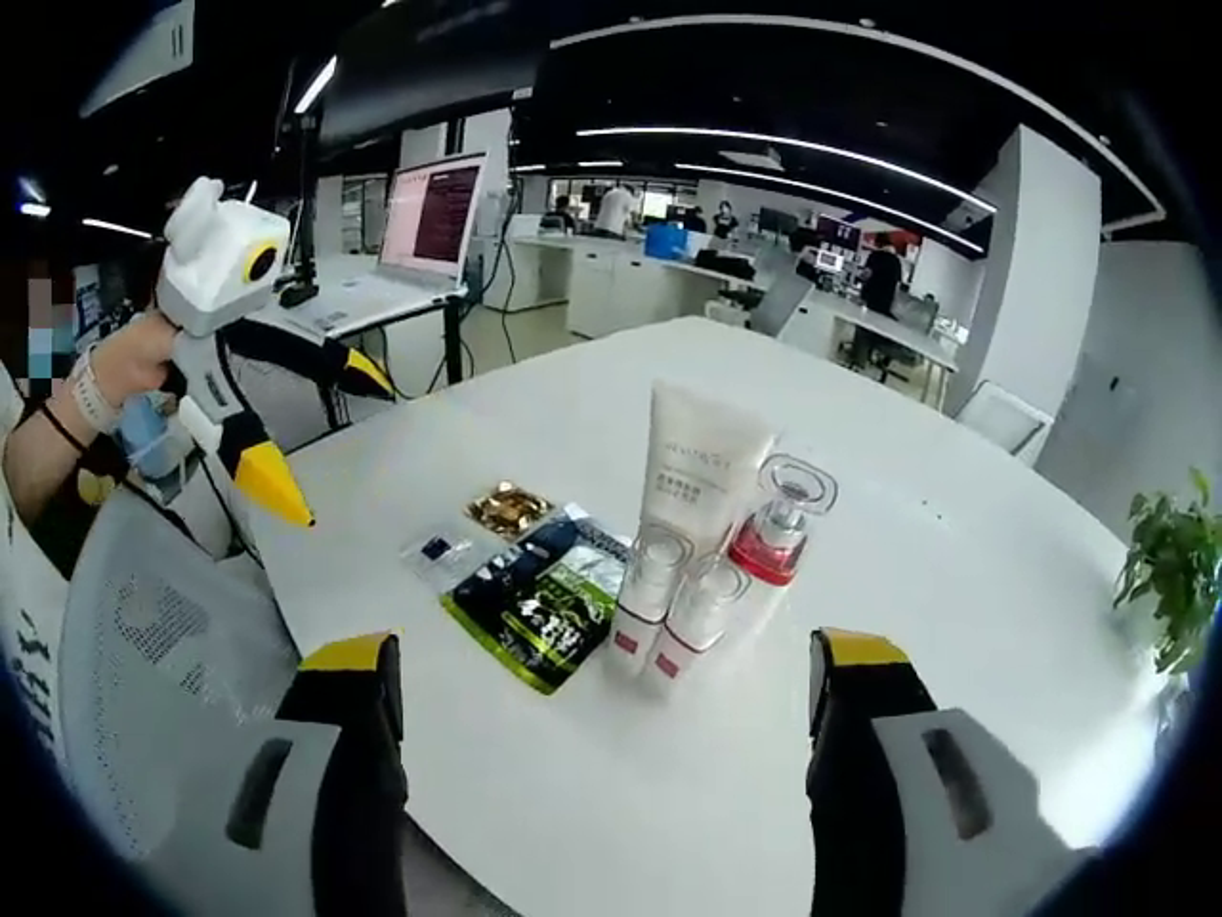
[request] Now find how far the white Revitalift tube at pixel [711, 447] is from the smaller bottle at pixel [659, 553]. Use centimetres.
[reply] 5.5 cm
[request] I'd like to know the width of the white Revitalift tube at pixel [711, 447]. Use centimetres.
[reply] 5.2 cm
[request] depth from camera for the white Revitalift tube at pixel [711, 447]
Use centimetres.
[reply] 18.1 cm
[request] Where along the depth axis is the smaller bottle at pixel [659, 553], counting from the camera in centimetres?
[reply] 18.8 cm
